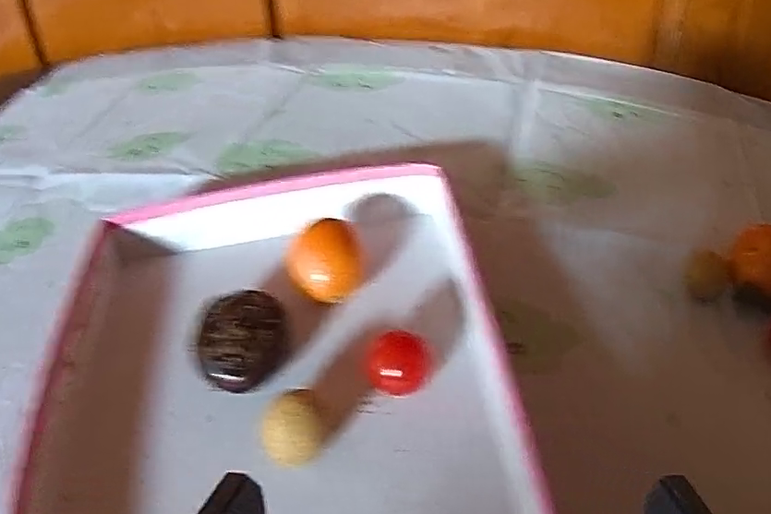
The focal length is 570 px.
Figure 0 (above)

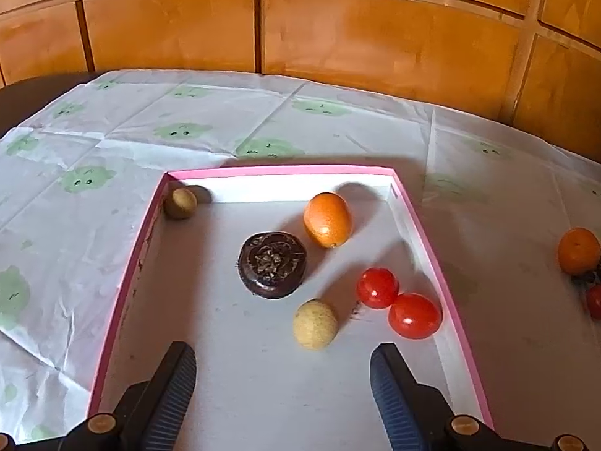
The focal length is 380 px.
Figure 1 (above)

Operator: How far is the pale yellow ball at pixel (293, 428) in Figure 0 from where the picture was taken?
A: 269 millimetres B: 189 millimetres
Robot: B
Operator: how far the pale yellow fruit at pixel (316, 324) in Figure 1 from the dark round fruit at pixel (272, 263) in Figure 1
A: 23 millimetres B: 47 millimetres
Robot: B
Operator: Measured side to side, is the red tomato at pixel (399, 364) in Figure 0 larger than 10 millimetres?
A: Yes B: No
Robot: A
